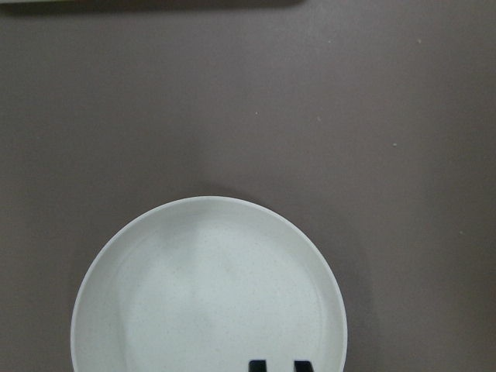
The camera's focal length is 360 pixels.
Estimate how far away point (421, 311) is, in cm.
29.3
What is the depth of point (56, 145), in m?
0.291
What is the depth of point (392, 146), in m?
0.301
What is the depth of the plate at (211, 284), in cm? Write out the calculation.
Physical size: about 18.2 cm
Edge pixels: (81, 284), (336, 284)
Size in the image = 336 - 81 = 255 px
Depth = focal length * physical size / size in the image = 360 * 18.2 / 255 = 25.7 cm
